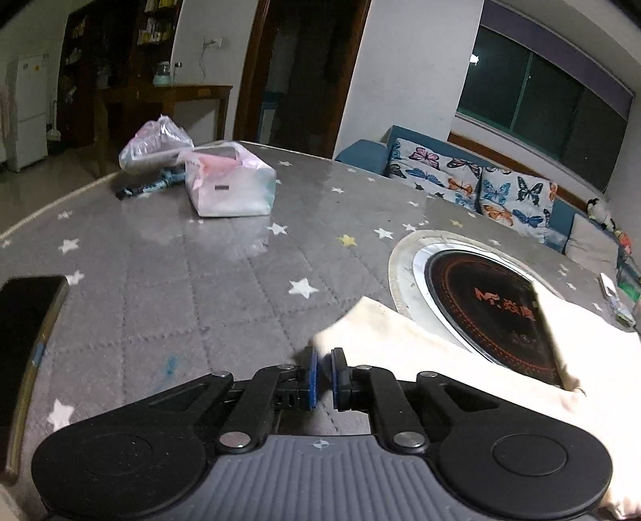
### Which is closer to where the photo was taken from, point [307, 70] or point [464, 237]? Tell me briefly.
Point [464, 237], by the look of it.

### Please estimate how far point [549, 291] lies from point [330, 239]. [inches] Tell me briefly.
~12.5 inches

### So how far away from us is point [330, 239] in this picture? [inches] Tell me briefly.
About 12.3 inches from the camera.

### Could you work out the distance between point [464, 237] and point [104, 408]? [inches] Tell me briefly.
About 18.6 inches.

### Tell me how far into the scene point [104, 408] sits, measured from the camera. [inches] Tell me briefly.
That's 4.6 inches.

